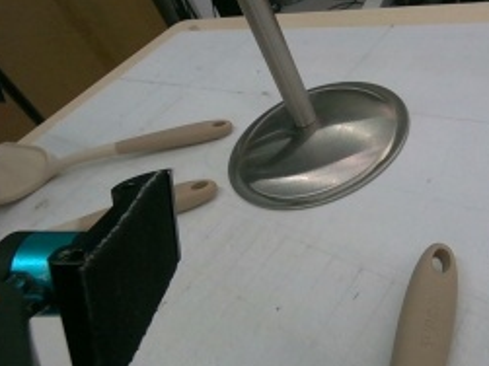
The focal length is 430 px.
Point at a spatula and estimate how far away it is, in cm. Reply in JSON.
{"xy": [18, 166], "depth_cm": 46.8}
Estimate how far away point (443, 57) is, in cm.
35.7
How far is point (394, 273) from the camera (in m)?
0.226
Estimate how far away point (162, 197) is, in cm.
9.2
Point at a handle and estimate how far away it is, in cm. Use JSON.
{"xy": [427, 308], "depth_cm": 19.0}
